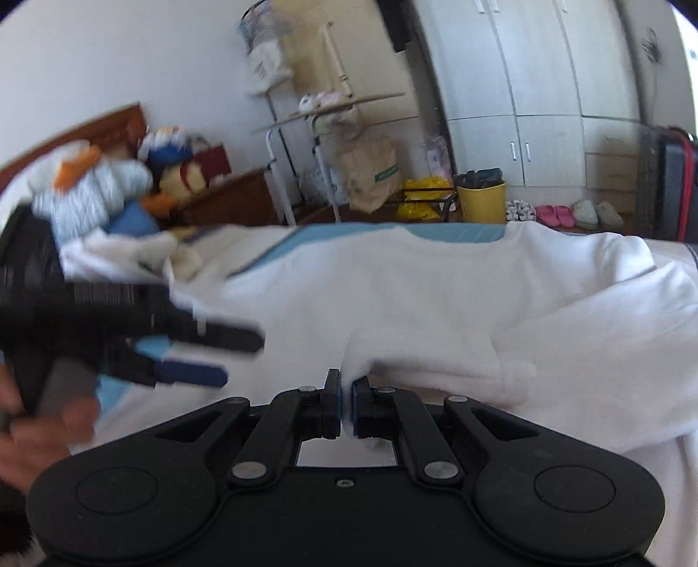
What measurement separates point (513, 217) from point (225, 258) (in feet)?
4.239

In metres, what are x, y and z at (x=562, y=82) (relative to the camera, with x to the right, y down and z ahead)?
(1.035, -1.049, 1.005)

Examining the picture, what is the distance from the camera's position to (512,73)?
1.109 meters

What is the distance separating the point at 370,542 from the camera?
4.0 cm

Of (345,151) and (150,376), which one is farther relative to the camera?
(345,151)

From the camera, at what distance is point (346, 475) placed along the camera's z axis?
2.27 inches

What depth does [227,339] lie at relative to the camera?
6.19 inches

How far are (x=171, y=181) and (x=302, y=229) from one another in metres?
0.931

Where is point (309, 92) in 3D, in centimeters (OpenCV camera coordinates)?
(-22.7, -139.7, 182.0)

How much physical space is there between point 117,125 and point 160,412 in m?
1.498

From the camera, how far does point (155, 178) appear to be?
1.200 meters

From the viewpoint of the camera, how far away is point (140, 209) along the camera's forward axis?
75.8 cm

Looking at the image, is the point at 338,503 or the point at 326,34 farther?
the point at 326,34

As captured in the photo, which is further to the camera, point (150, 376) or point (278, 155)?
point (278, 155)

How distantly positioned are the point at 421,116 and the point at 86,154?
1.624 metres

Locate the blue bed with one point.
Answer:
(349, 231)

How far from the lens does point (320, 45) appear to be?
1.555 metres

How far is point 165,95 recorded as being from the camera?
1.216m
